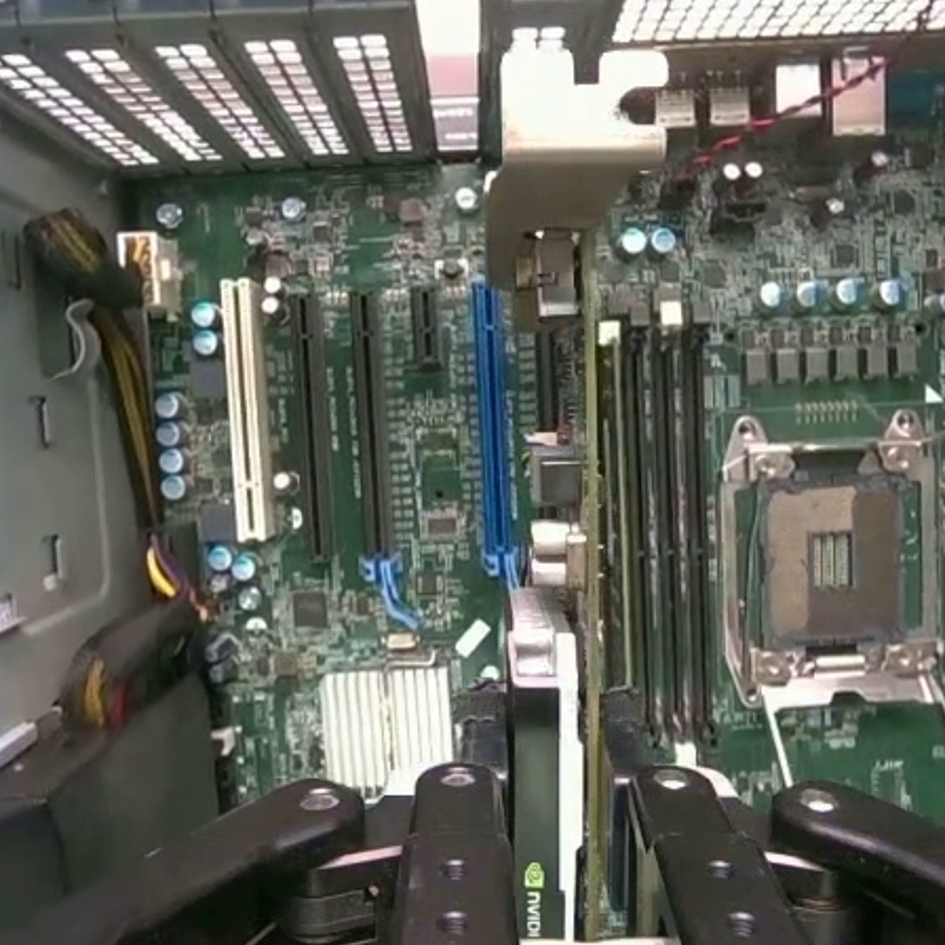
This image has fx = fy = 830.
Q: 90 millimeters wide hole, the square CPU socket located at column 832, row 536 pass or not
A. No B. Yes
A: B. Yes
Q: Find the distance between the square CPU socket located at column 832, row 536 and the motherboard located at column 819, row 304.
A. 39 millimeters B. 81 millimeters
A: B. 81 millimeters
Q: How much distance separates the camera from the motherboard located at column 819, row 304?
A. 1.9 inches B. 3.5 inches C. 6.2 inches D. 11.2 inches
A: D. 11.2 inches
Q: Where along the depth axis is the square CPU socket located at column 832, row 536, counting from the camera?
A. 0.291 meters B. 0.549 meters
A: A. 0.291 meters
